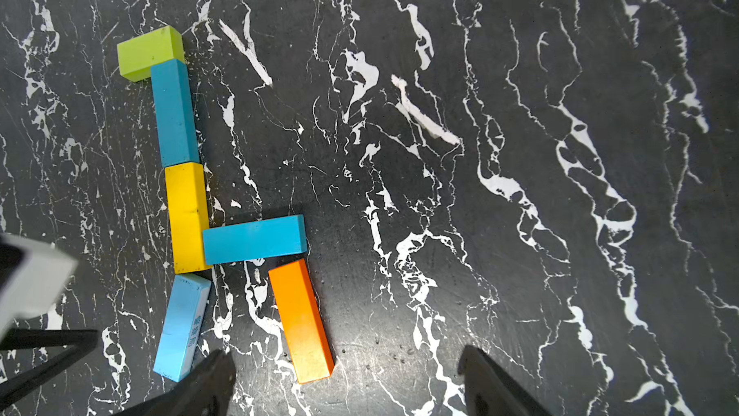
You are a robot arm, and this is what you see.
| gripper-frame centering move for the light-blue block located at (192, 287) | Left 14 cm; down 8 cm. |
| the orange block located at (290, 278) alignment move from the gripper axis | Left 5 cm; down 6 cm. |
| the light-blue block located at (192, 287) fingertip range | 20 cm. |
